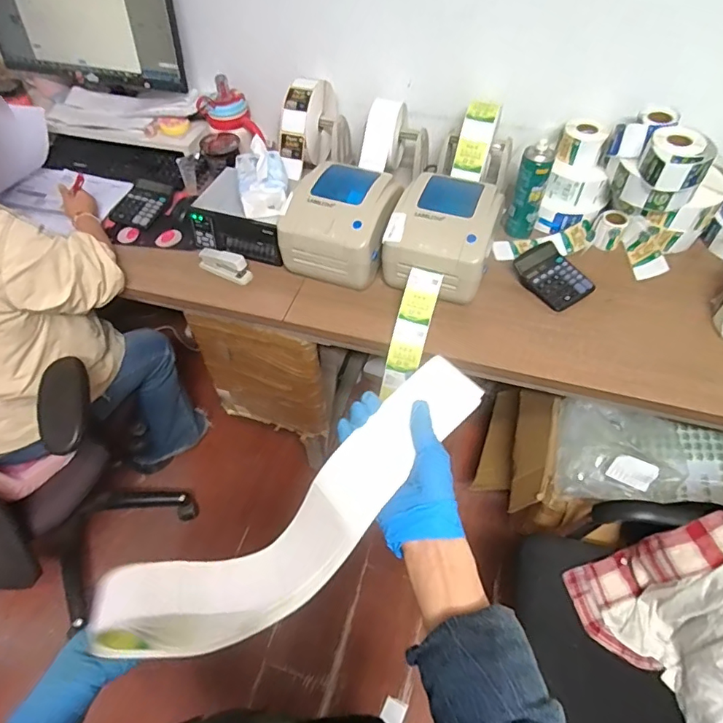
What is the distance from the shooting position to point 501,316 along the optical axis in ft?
3.396

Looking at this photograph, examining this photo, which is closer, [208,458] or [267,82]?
[267,82]

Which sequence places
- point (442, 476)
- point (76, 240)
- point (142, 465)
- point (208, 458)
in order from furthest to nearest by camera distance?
point (208, 458), point (142, 465), point (76, 240), point (442, 476)

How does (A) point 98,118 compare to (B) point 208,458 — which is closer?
(A) point 98,118

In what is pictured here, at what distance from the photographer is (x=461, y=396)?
52.2 centimetres

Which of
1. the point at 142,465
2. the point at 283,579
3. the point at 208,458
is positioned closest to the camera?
the point at 283,579

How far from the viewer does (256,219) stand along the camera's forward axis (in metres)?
1.086

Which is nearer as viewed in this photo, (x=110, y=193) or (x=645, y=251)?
(x=645, y=251)

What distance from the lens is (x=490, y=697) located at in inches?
14.06

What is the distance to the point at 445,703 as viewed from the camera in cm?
37.1

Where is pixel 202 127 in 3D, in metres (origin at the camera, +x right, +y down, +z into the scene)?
(-0.420, -0.621, 1.331)

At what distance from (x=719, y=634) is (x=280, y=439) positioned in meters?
1.268

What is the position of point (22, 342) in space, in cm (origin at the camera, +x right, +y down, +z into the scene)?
(-66.7, -3.7, 98.8)

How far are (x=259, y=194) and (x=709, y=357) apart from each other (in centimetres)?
95.2

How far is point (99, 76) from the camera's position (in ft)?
4.425

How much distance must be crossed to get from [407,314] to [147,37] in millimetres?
956

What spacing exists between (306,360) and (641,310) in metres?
0.726

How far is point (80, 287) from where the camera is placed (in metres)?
1.007

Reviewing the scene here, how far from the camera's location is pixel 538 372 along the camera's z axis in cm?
95.9

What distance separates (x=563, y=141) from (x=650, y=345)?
0.501 metres

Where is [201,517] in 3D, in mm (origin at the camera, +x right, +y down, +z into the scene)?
(-523, 509, 1644)

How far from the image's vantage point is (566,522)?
1.100 m

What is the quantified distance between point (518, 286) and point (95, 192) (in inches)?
43.92
